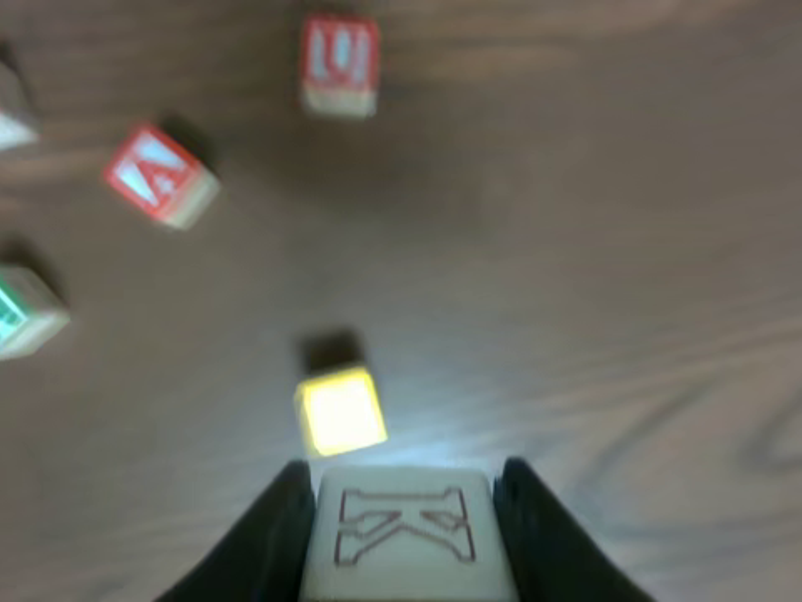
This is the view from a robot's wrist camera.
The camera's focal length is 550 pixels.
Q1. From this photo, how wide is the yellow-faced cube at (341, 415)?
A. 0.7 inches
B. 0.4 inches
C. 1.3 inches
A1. C

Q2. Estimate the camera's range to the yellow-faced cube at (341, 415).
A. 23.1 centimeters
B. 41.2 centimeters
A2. A

